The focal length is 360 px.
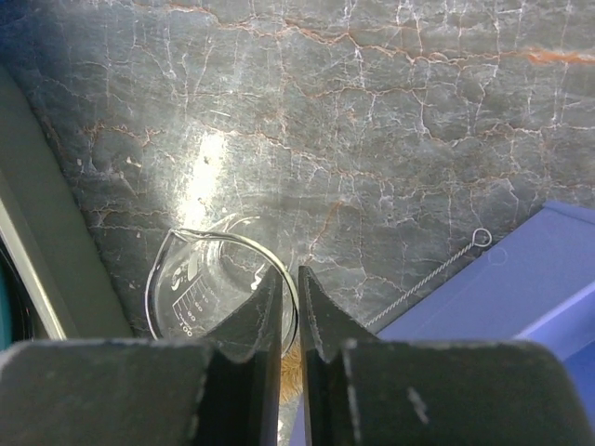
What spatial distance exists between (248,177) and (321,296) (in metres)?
0.101

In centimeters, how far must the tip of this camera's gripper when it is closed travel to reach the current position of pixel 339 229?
5.2

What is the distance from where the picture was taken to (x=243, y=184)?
0.194m

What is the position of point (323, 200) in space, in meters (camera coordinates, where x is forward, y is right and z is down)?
(0.190, 0.014, -0.012)

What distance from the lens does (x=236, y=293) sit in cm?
20.8

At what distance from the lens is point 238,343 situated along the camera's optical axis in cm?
7.6

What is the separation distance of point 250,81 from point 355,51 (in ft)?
0.175

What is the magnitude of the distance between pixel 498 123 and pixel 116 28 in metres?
0.197

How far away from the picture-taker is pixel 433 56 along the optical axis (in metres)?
0.168

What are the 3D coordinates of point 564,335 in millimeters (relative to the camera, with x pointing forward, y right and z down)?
(181, 135, 56)

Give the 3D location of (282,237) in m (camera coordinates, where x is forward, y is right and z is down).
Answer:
(0.197, -0.007, 0.007)

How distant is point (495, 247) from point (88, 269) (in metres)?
0.209

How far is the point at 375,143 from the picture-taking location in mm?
180

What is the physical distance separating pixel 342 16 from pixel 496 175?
0.106 metres

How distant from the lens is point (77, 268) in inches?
7.27

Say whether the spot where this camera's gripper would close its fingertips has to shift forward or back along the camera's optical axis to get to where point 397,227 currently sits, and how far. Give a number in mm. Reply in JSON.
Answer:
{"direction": "forward", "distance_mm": 37}

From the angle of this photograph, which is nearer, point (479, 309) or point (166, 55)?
point (479, 309)

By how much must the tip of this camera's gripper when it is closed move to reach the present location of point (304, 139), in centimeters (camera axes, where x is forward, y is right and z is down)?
(3.6, 0.6, -6.3)

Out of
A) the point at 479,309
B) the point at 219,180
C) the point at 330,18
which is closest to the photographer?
the point at 479,309

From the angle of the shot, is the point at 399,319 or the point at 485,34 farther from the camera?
the point at 399,319

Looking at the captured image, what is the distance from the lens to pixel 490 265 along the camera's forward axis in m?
0.165

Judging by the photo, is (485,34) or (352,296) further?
(352,296)

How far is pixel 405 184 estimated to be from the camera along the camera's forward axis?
0.181 m

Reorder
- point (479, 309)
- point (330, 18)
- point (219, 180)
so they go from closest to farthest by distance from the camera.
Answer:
1. point (479, 309)
2. point (330, 18)
3. point (219, 180)

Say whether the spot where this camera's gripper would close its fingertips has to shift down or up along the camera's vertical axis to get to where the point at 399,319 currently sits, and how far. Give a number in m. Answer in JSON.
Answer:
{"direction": "down", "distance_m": 0.029}

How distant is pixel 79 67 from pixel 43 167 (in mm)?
58

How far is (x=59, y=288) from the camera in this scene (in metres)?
0.165
